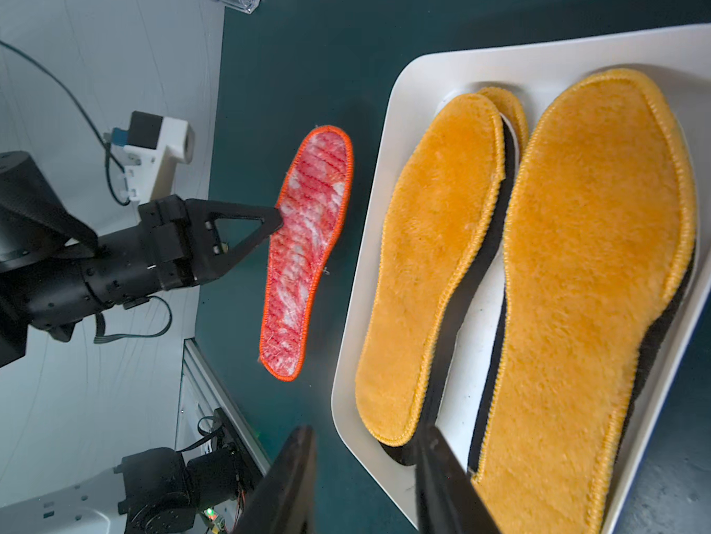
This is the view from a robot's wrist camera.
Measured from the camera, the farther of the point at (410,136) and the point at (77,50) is the point at (77,50).
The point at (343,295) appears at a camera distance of 34.3 cm.
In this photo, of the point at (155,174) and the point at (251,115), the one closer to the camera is the point at (155,174).
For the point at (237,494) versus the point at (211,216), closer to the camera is the point at (211,216).
